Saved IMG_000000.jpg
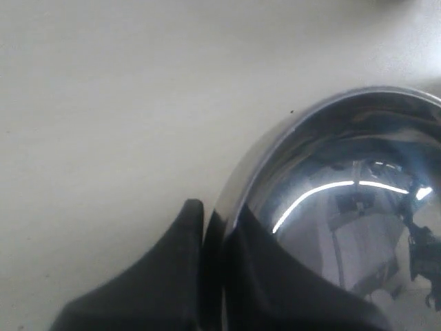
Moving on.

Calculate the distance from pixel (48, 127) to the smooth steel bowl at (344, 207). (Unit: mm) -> 157 millimeters
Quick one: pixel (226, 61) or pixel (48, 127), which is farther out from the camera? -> pixel (226, 61)
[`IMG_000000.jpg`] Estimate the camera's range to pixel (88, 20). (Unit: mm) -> 184 millimeters
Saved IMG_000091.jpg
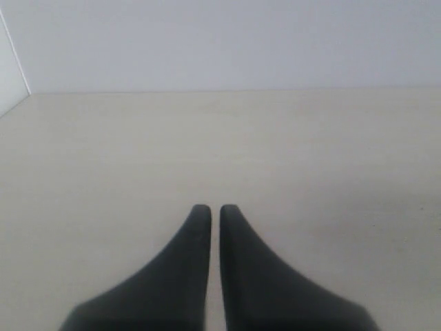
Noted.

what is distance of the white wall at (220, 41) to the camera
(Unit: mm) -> 634 millimeters
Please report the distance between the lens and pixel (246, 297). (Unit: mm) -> 61 millimeters
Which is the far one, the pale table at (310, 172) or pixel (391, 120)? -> pixel (391, 120)
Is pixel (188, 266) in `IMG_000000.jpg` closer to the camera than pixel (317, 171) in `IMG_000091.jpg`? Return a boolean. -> true
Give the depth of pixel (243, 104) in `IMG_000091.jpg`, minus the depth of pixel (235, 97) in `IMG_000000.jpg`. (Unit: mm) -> 436 millimeters
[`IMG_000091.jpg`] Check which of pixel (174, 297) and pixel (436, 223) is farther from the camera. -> pixel (436, 223)
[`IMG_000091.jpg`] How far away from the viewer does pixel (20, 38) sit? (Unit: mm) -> 654 millimeters
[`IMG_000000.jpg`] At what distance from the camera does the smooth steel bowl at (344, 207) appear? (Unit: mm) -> 186 millimeters
